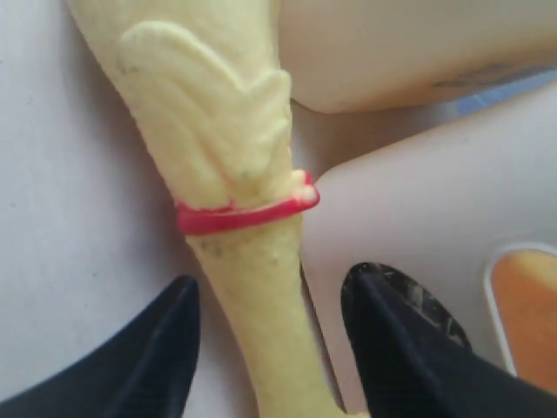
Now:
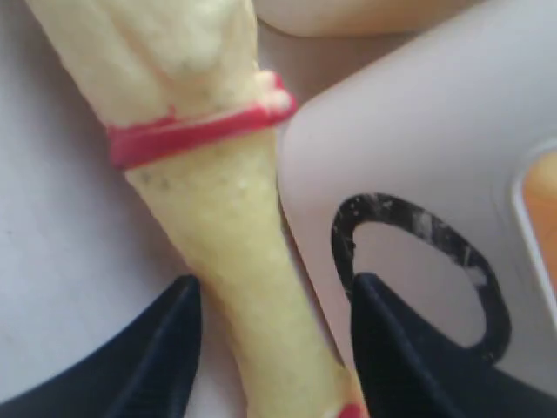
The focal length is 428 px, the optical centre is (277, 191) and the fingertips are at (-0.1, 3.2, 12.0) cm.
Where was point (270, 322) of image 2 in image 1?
[288, 367]
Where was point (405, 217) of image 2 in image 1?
[402, 286]
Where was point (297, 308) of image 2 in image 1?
[309, 357]
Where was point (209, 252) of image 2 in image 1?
[246, 307]
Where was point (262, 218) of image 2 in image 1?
[288, 282]
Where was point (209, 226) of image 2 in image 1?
[248, 286]
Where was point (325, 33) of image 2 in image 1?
[344, 111]
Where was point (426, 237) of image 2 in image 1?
[417, 305]
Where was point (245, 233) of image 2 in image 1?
[275, 294]
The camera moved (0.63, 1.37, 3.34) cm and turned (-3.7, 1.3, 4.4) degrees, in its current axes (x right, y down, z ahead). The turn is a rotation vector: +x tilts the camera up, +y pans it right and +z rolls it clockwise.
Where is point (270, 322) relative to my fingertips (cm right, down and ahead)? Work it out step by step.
In image 1: (288, 367)
Lens distortion: small
Corrected for the turn = (288, 367) rotated by (3.7, -1.3, -4.4) degrees = (290, 334)
Shift in x = 290 - 270 = 20 px
Pixels from centre = 290 - 277 = 13 px
Depth = (focal length × move right - pixels from centre × move ahead) / shift = (428 × 0.63 - 13 × 3.34) / 20 = (269.64 - 43.42) / 20 = 226.22 / 20 = 11.3 cm
Right of the camera = (x - centre x) × depth / focal length = (270 - 277) × 11.3 / 428 = -0.2 cm
Down from the camera = (y - centre y) × depth / focal length = (322 - 191) × 11.3 / 428 = 3.5 cm
Offset = (right, down, depth) - fingertips = (-0.2, 3.5, 11.3) - (-0.1, 3.2, 12.0) = (-0.1, 0.3, -0.7) cm
Between the fingers? yes
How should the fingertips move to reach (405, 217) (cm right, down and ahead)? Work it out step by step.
In image 1: (402, 286)
Lens distortion: small
Corrected for the turn = (402, 286) rotated by (3.7, -1.3, -4.4) degrees = (396, 248)
Shift in y = 248 - 217 = 31 px
Pixels from centre = 248 - 191 = 57 px
Depth = (focal length × move down - pixels from centre × move ahead) / shift = (428 × 1.37 - 57 × 3.34) / 31 = (586.36 - 190.38) / 31 = 395.98 / 31 = 12.8 cm
Right of the camera = (x - centre x) × depth / focal length = (405 - 277) × 12.8 / 428 = 3.8 cm
Down from the camera = (y - centre y) × depth / focal length = (217 - 191) × 12.8 / 428 = 0.8 cm
Offset = (right, down, depth) - fingertips = (3.8, 0.8, 12.8) - (-0.1, 3.2, 12.0) = (3.9, -2.4, 0.8) cm
Between the fingers? no
